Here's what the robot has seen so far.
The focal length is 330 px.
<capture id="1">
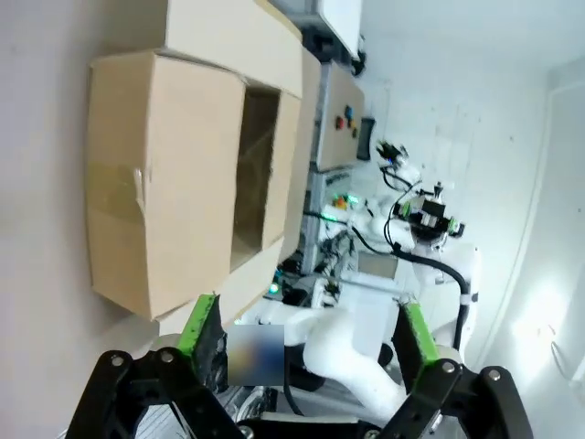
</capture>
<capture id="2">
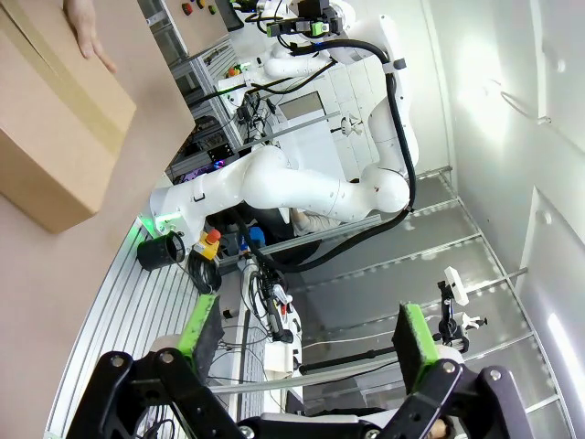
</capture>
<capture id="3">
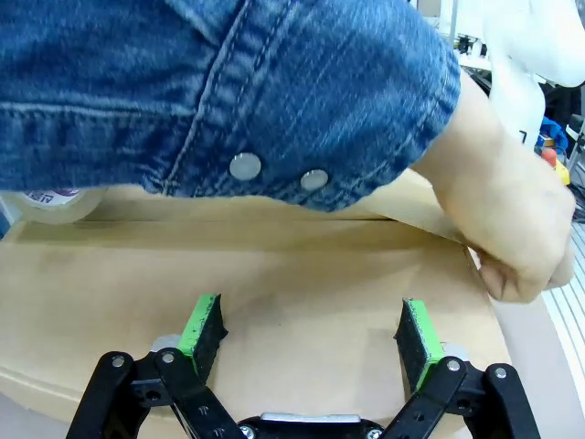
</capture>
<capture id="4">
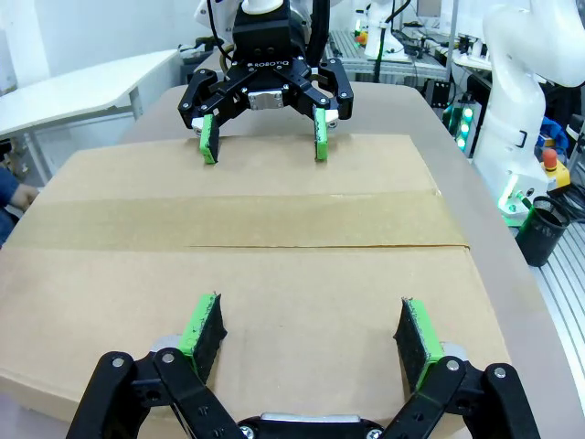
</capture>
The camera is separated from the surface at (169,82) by 8ft.
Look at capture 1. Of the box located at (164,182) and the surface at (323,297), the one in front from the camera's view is the box located at (164,182).
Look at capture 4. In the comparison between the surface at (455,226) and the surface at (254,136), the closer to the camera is the surface at (455,226).
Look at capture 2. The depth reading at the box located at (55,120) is 1ft.
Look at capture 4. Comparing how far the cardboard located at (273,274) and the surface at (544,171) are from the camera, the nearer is the cardboard located at (273,274).
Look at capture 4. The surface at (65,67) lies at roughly 4ft from the camera.
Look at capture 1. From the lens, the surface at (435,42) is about 8ft away.
